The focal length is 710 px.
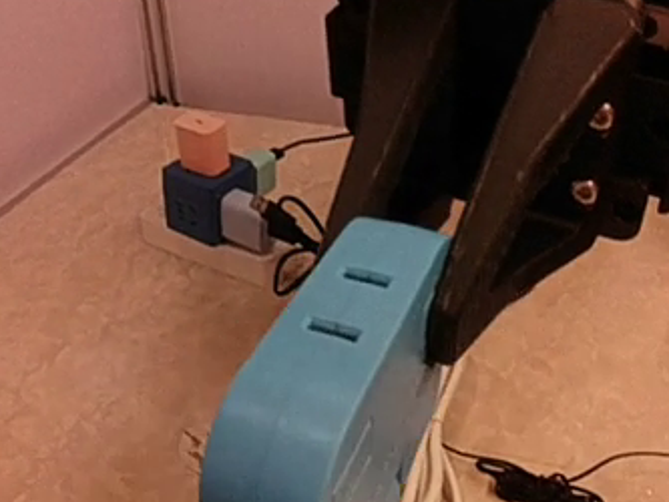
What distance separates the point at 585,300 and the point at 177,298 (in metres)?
0.347

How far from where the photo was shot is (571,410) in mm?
475

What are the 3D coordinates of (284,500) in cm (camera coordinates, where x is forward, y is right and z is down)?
(8.0, -0.6, 2.9)

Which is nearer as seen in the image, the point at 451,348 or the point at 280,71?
the point at 451,348

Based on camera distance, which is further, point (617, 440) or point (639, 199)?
point (617, 440)

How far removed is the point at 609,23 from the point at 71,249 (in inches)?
24.75

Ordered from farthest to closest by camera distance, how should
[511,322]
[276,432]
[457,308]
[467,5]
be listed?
[511,322]
[467,5]
[457,308]
[276,432]

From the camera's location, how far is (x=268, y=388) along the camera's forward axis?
8.6 centimetres

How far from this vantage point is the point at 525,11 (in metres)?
0.147

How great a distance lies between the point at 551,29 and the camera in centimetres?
13.3

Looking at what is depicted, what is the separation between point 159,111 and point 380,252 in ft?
2.901

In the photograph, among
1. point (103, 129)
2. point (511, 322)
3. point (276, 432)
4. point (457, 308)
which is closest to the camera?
point (276, 432)

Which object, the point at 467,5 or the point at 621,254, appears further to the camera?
the point at 621,254

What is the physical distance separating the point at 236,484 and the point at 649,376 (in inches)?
19.04

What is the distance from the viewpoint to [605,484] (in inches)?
16.48

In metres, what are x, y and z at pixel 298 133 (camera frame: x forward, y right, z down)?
(0.852, -0.044, -0.142)

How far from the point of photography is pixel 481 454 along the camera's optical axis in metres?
0.450

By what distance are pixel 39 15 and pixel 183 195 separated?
0.368m

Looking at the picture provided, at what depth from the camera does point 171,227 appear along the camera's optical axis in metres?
0.623

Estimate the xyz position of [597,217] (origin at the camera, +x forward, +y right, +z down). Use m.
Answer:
(0.164, 0.064, -0.008)

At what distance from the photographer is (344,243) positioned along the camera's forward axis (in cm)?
11.0

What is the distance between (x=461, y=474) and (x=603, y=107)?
0.342 meters

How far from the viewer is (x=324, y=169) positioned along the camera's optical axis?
2.546ft
